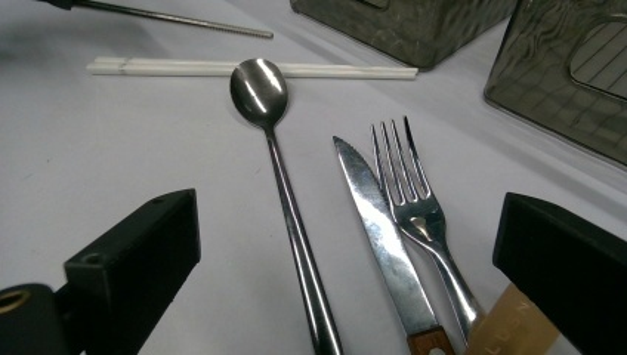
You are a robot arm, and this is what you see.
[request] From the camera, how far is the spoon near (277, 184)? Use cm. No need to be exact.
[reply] 17cm
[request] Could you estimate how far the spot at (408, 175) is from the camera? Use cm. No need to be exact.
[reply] 16cm
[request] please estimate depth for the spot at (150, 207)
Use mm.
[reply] 76mm
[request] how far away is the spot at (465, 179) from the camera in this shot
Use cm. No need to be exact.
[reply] 16cm
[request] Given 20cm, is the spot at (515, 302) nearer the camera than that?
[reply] Yes
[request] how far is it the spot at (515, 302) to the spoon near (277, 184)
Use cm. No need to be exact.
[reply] 11cm
